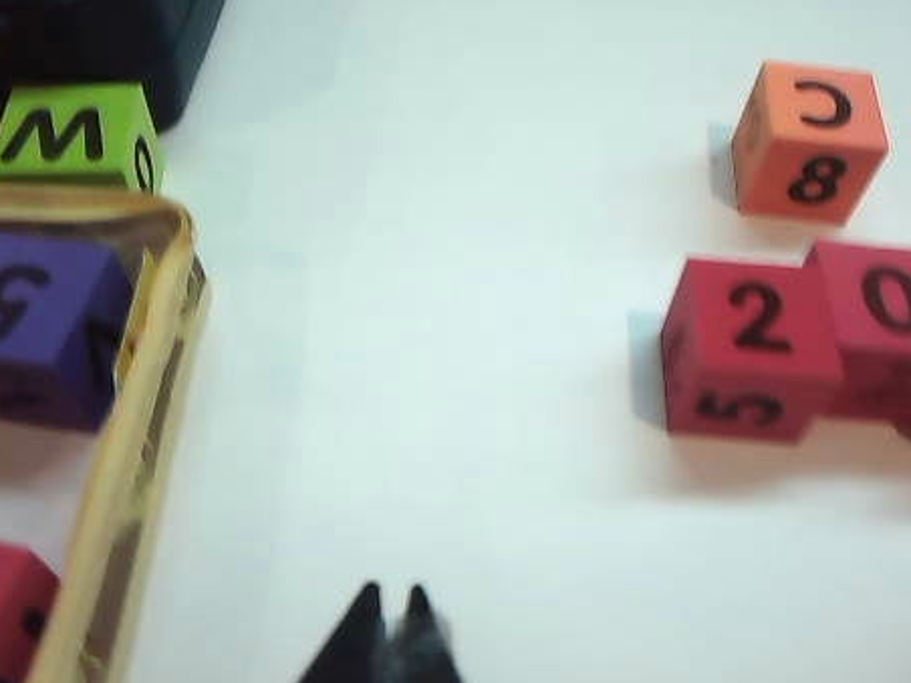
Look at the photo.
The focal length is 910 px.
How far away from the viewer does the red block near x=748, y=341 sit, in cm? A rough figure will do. about 32 centimetres
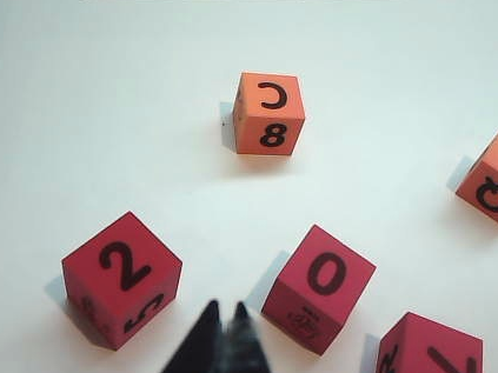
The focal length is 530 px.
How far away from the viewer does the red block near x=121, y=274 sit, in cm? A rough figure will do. about 32 centimetres
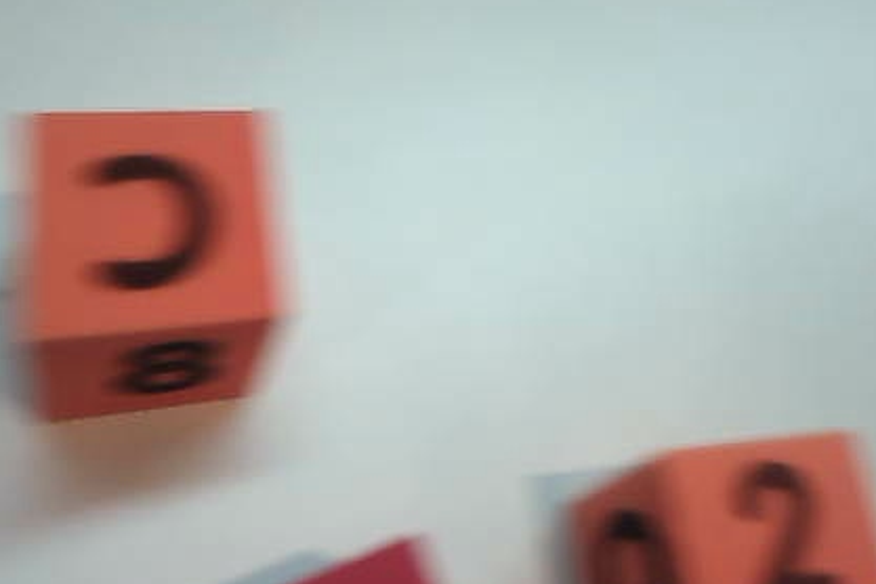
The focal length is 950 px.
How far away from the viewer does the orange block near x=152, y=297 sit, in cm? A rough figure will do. about 19 centimetres
